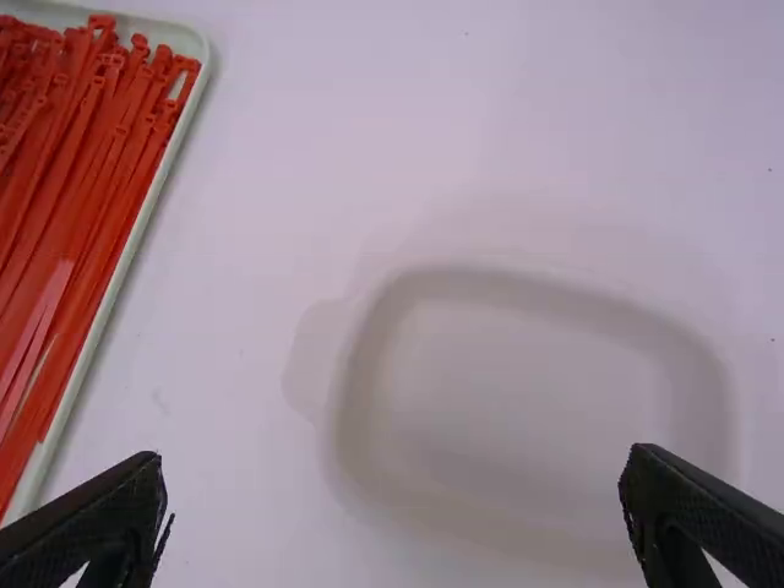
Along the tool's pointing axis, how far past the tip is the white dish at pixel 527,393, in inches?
5.8 inches
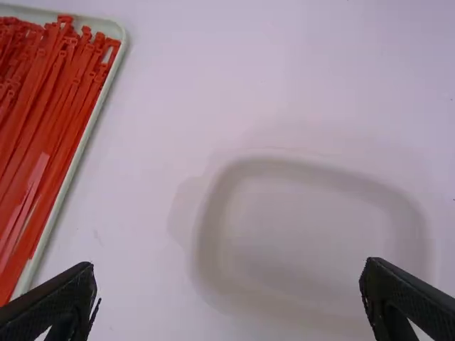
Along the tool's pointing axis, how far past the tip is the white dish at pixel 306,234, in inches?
5.6 inches
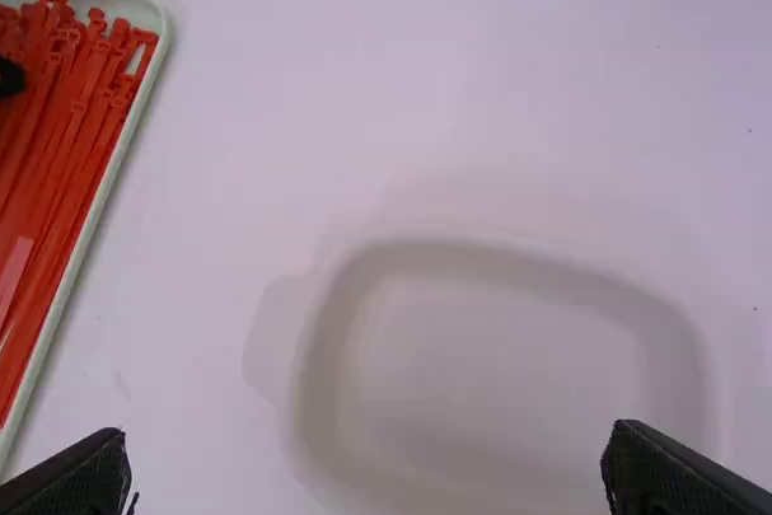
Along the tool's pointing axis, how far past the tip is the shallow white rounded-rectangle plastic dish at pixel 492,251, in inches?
7.4 inches
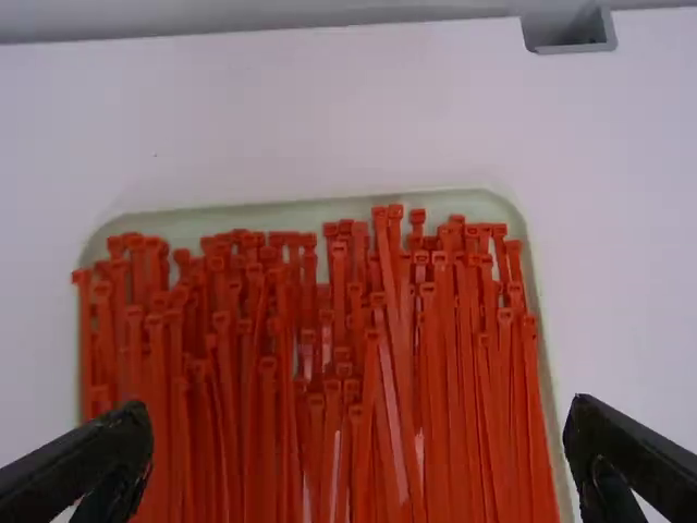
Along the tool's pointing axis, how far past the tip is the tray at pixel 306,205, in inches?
7.0 inches
